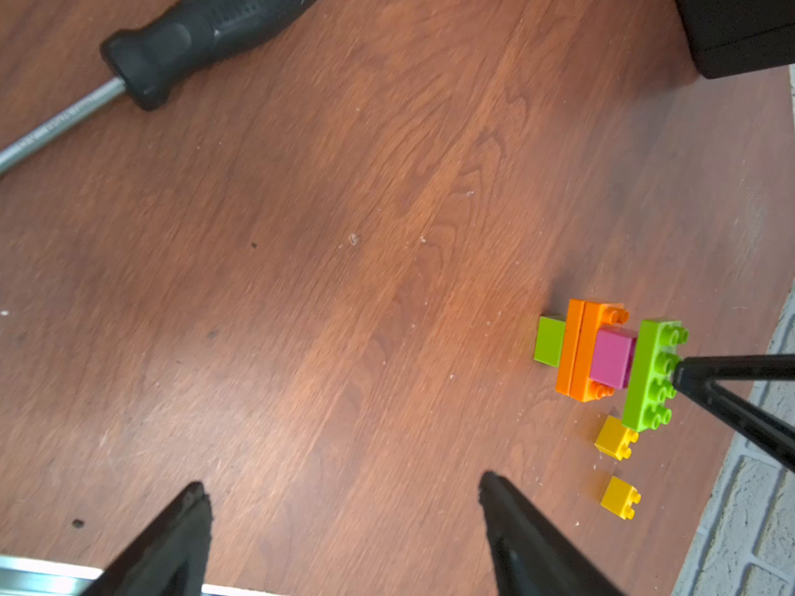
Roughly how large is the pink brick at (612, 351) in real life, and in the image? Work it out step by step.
Physical span: about 3.7 cm
Edge pixels: (606, 385), (618, 327)
Apparent span = sqrt((618 - 606)^2 + (385 - 327)^2) = 59 px
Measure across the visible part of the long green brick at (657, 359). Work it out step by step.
Physical span: about 6.7 cm
Edge pixels: (643, 431), (666, 320)
Apparent span = sqrt((666 - 643)^2 + (431 - 320)^2) = 113 px
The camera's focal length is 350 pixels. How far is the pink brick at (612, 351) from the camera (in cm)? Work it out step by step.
Distance from the camera = focal length * physical span / apparent span = 350 * 3.7 / 59 = 21.9 cm
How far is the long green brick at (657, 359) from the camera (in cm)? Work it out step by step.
Distance from the camera = focal length * physical span / apparent span = 350 * 6.7 / 113 = 20.8 cm
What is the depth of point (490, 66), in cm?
20.9
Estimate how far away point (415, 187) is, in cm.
19.5
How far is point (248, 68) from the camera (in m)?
0.146
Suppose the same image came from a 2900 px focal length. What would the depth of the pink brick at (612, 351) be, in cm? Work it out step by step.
Distance from the camera = focal length * physical span / apparent span = 2900 * 3.7 / 59 = 181.9 cm
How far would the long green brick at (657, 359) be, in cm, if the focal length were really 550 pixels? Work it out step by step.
Distance from the camera = focal length * physical span / apparent span = 550 * 6.7 / 113 = 32.6 cm
